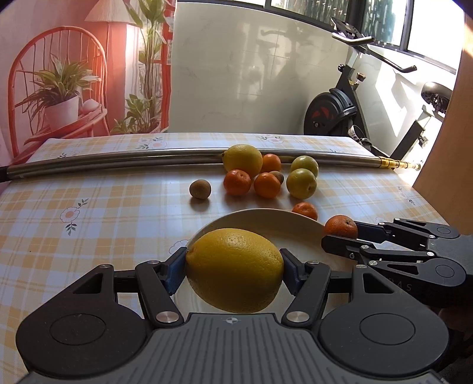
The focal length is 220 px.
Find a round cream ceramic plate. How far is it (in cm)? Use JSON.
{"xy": [296, 232], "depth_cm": 25.5}
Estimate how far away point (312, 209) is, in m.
0.270
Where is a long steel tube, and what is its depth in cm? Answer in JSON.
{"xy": [181, 156], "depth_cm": 34.9}
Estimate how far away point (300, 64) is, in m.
1.281
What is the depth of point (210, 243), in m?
0.120
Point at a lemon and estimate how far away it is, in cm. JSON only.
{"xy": [233, 268], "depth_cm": 11.1}
